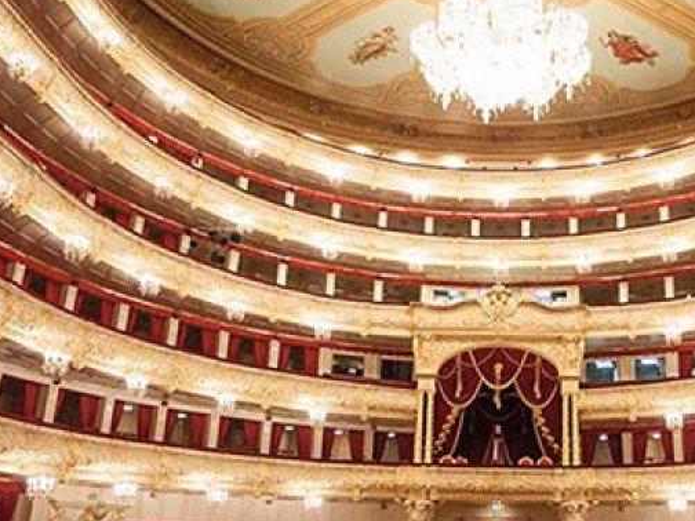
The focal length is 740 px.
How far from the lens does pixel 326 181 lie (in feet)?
99.4

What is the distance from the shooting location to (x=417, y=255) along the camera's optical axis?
96.6ft

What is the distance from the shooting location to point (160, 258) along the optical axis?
80.5ft

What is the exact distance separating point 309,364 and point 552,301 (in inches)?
378

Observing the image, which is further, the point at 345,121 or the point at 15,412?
the point at 345,121

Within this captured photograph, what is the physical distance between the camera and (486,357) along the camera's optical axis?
26151 mm

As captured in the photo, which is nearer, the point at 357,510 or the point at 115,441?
the point at 115,441

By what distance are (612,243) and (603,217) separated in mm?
1759

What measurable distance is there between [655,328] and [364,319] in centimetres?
1064

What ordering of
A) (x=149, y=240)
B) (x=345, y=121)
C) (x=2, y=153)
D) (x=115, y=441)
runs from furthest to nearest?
(x=345, y=121) > (x=149, y=240) > (x=115, y=441) > (x=2, y=153)

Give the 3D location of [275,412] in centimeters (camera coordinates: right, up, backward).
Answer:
(-231, -532, -2690)

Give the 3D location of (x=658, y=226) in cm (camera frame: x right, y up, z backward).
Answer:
(1187, 132, -2664)

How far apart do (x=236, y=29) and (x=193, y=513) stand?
52.9ft

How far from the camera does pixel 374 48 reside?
2741 cm

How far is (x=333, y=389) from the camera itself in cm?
2630

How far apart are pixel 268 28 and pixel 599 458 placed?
64.0ft

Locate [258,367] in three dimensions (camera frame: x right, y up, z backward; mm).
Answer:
(-2812, -3664, -26544)

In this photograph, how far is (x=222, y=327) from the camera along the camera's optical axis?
26371 millimetres

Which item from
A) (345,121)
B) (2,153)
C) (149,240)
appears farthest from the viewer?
(345,121)

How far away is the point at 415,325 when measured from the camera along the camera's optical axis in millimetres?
26927

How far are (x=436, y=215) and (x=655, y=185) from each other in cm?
896

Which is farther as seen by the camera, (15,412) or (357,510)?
(357,510)

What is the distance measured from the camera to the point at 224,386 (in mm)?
24660
